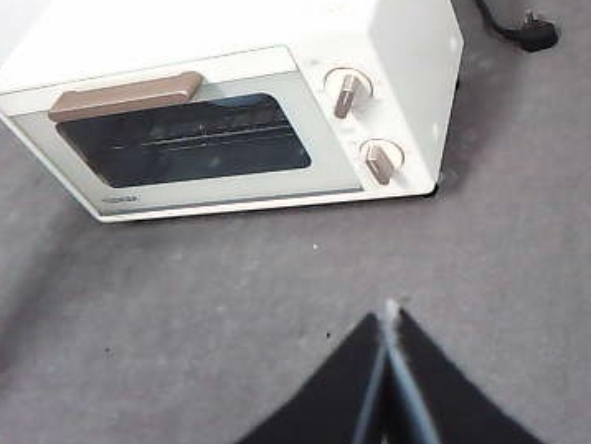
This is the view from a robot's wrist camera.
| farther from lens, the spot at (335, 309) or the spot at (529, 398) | The spot at (335, 309) |
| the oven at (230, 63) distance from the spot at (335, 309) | 21.7 centimeters |
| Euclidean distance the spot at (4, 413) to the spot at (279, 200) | 30.3 centimeters |
